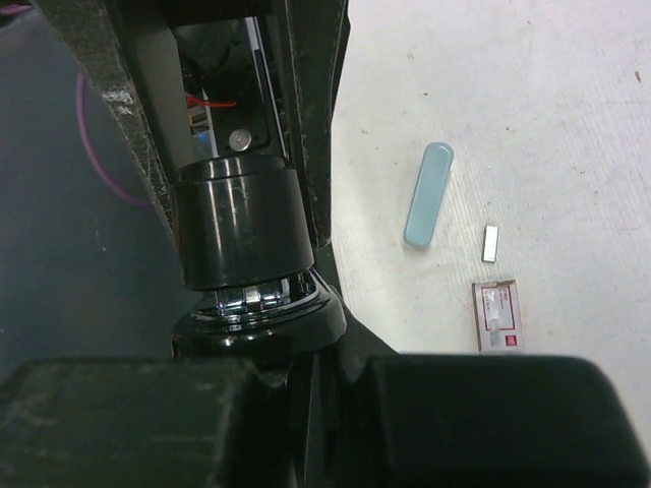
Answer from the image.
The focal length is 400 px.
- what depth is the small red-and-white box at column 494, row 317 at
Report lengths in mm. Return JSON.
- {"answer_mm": 386}
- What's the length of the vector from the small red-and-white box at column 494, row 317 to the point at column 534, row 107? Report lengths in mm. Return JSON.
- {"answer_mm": 225}
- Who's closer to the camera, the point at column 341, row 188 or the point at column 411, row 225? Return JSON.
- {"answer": "point at column 411, row 225"}
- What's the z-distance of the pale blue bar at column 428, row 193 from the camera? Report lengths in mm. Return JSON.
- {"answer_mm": 389}
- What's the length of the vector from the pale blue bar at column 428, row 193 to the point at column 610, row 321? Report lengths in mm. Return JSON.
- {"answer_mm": 207}
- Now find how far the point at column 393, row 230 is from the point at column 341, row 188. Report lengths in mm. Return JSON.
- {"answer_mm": 77}
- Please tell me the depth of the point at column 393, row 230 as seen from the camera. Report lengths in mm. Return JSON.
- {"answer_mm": 438}
